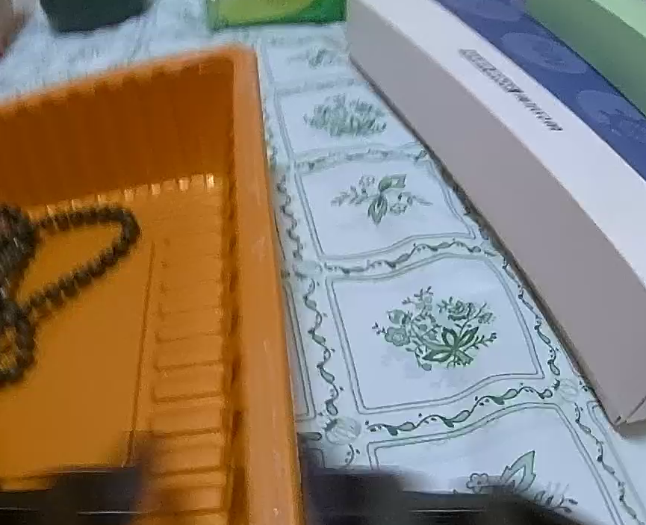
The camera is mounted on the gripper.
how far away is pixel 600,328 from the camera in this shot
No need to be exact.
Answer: 20cm.
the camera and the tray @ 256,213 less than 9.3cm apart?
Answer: No.
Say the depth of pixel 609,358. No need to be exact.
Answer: 20cm.
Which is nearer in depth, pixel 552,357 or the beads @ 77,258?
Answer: Pixel 552,357.
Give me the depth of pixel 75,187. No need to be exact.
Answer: 28cm.
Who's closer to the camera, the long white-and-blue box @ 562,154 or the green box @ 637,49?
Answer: The long white-and-blue box.
